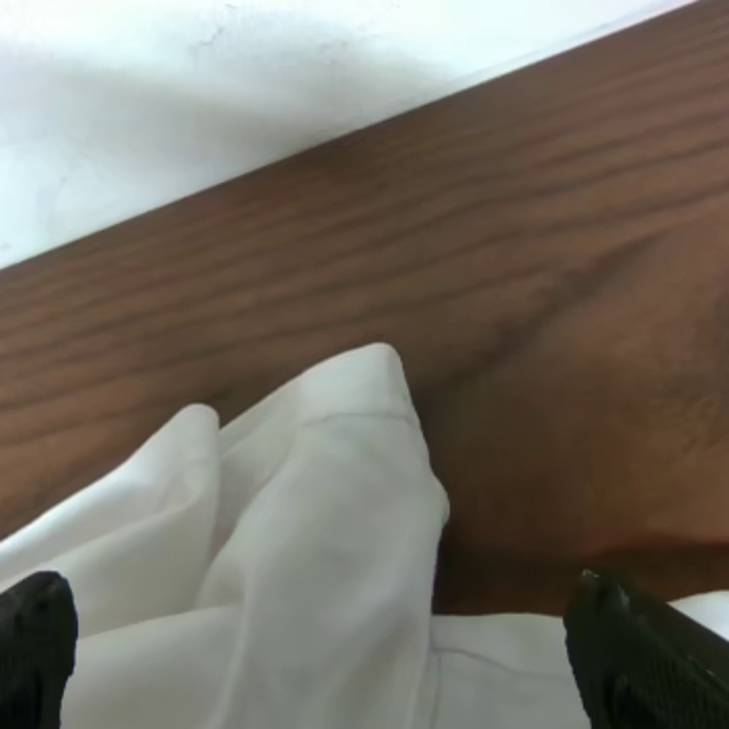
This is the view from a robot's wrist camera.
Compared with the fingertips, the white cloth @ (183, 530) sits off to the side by twenty-nine millimetres left.
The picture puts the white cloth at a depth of one hundred forty-three millimetres.
